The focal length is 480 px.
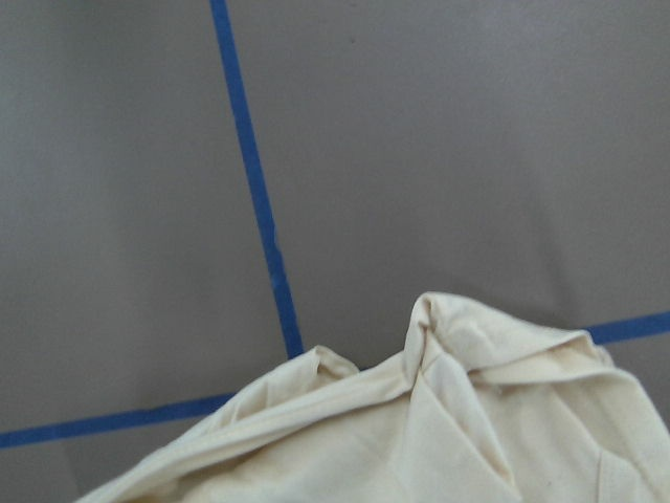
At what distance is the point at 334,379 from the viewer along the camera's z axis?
252 millimetres

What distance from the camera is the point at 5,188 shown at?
0.316m

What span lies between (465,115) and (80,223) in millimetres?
240

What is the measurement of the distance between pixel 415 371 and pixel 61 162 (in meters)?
0.253

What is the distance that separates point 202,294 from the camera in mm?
281

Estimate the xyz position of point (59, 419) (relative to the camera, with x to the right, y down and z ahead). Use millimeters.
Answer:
(-169, 104, 295)

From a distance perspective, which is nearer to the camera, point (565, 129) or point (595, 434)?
point (595, 434)

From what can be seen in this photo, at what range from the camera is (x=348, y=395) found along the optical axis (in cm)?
24.4

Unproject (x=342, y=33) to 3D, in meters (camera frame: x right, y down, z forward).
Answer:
(0.004, -0.124, 0.277)

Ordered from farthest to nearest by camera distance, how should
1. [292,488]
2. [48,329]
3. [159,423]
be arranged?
[48,329] → [159,423] → [292,488]

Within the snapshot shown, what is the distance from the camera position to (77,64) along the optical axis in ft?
1.020

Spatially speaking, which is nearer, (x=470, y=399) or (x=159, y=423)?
(x=470, y=399)

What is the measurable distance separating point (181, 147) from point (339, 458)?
198mm

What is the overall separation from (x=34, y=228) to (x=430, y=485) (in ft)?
0.922

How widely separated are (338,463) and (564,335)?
0.414ft

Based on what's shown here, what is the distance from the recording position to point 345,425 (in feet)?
0.801

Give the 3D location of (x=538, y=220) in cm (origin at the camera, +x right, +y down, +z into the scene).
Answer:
(10.3, -1.5, 24.6)

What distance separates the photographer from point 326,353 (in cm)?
25.3

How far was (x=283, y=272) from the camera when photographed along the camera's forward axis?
272 mm

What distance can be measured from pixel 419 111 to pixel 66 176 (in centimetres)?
22.3

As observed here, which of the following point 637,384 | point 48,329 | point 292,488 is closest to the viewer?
point 637,384

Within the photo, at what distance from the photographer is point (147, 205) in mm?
294

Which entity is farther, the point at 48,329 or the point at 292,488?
the point at 48,329
